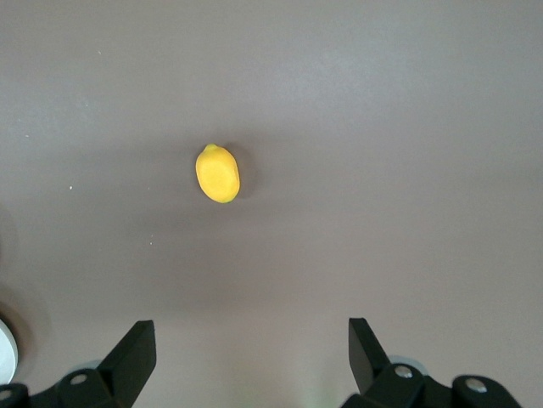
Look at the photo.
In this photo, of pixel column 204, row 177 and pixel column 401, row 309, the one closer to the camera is pixel column 204, row 177.
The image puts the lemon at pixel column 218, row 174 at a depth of 47.8 centimeters.
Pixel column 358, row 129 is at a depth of 51.0 centimeters.
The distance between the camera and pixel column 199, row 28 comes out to 47.5 centimeters.
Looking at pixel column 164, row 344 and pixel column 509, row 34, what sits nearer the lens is pixel column 509, row 34.
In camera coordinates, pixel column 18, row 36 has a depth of 48.5 centimeters.
